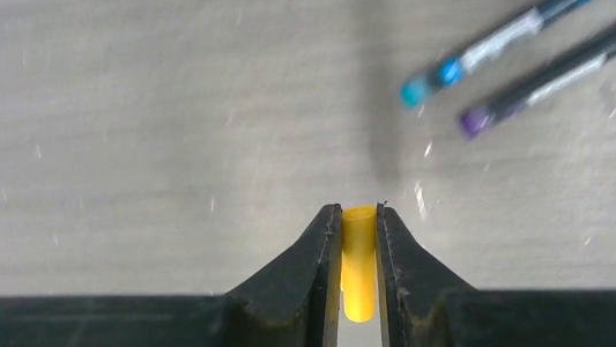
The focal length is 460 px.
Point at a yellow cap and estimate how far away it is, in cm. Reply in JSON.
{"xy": [360, 219], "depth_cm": 13.6}
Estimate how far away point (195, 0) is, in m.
0.199
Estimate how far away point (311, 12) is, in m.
0.191
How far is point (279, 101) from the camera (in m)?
0.206
